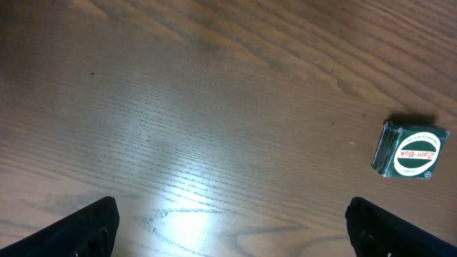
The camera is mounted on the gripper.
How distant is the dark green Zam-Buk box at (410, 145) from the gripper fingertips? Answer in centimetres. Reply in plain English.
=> Straight-line range from the fingertips to the dark green Zam-Buk box at (410, 145): 26.1 centimeters.
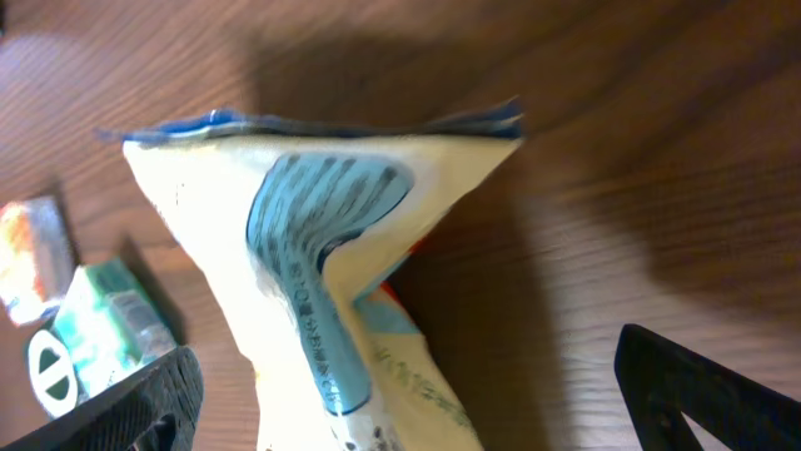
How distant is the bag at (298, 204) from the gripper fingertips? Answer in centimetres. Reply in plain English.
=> Straight-line range from the fingertips to the bag at (298, 204): 4.5 centimeters.
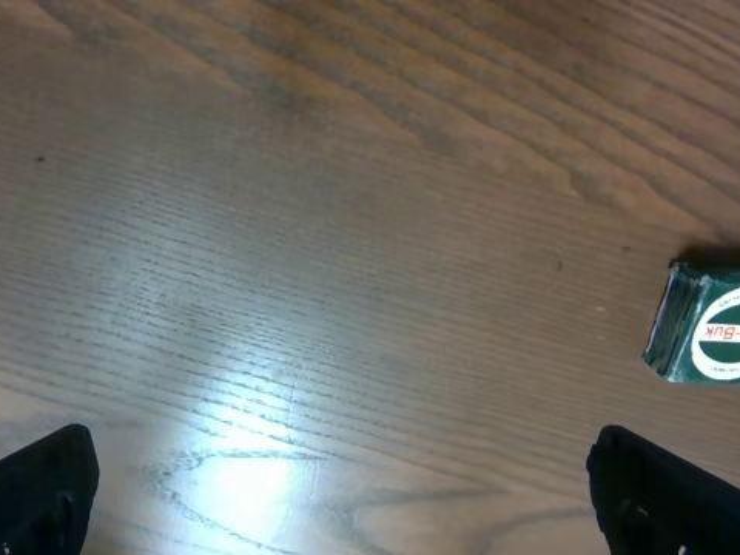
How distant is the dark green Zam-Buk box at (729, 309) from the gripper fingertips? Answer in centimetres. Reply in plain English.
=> Straight-line range from the fingertips to the dark green Zam-Buk box at (729, 309): 26.1 centimeters.
